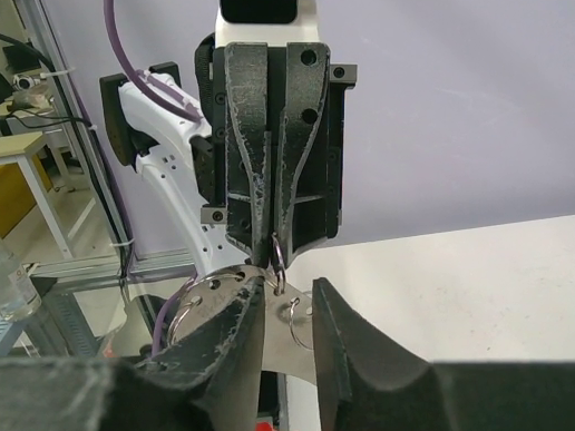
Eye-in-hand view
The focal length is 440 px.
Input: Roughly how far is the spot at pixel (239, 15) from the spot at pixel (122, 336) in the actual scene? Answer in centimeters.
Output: Approximately 87 cm.
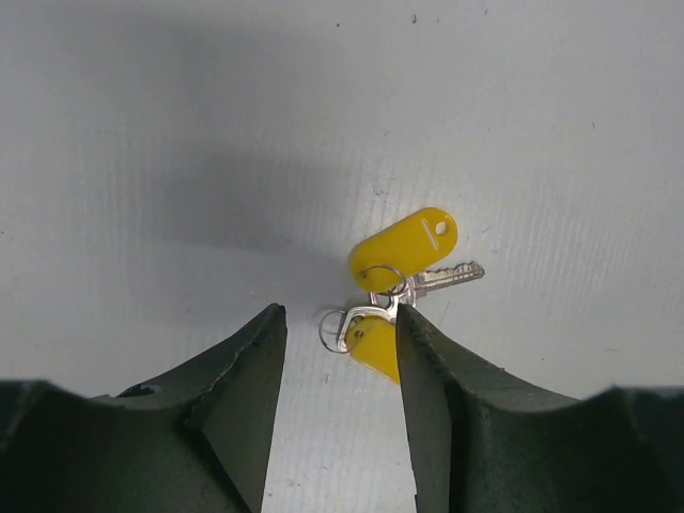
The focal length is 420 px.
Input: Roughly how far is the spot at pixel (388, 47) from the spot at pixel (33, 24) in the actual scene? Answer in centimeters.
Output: Approximately 12 cm.
